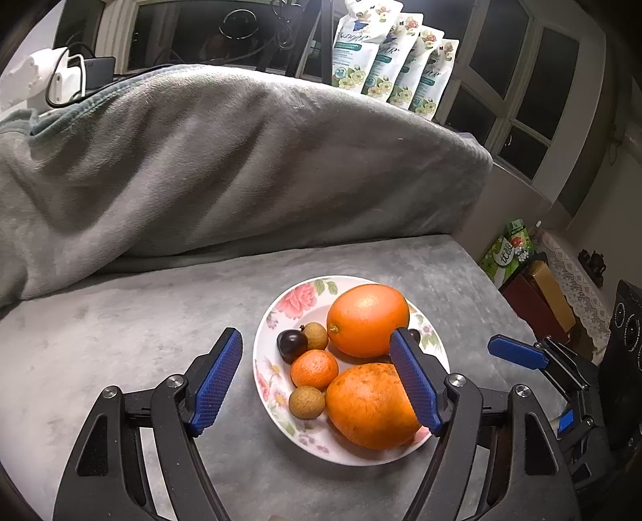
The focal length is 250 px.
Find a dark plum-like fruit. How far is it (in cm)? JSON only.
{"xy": [291, 340], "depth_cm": 17.9}
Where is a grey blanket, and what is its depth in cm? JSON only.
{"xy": [181, 165], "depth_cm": 17.3}
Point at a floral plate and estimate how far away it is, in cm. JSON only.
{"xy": [306, 303], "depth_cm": 22.9}
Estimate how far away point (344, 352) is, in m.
0.197
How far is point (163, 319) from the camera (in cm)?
19.6
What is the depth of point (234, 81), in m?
0.155
